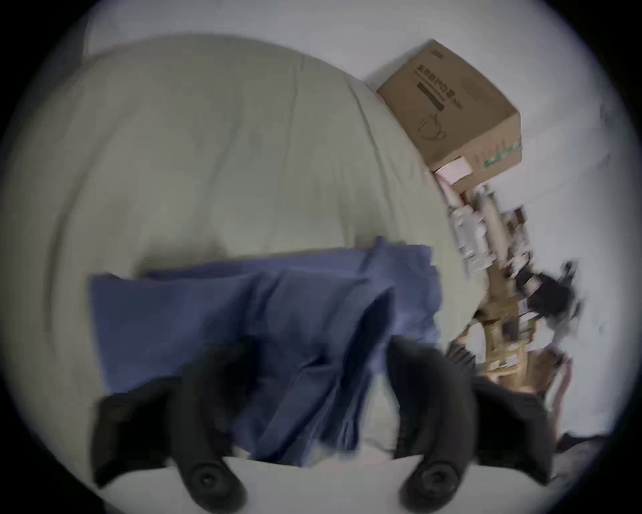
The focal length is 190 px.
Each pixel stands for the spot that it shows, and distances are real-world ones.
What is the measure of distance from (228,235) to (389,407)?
31.3 centimetres

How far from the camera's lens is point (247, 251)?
16.7 cm

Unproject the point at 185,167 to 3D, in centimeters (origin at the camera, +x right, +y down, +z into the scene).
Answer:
(-14.2, -9.4, 15.0)

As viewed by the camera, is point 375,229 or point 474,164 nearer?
point 375,229

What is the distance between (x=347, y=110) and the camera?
39.3 centimetres

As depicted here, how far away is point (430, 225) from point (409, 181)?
0.417 ft

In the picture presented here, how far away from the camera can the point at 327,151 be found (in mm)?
279

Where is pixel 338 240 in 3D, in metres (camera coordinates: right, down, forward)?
(0.022, -0.022, 0.233)

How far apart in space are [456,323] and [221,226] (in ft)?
1.898

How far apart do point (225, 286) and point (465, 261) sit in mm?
763

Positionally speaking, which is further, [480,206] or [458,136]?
[480,206]

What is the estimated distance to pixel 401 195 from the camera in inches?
14.97

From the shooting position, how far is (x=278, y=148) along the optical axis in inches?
8.86

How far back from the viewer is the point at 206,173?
0.162 metres

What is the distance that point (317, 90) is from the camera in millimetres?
357

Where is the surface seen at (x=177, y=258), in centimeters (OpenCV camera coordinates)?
(-12.0, 0.1, 12.9)

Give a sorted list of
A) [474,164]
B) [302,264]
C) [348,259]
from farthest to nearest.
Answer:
[474,164], [348,259], [302,264]

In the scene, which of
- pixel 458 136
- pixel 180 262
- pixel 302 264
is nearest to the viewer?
pixel 180 262

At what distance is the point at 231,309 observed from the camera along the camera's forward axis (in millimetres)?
136

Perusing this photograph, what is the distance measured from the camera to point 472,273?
572 millimetres

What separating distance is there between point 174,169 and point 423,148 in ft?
2.814

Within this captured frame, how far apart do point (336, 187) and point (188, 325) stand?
24.3 cm

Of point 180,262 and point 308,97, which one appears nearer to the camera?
point 180,262
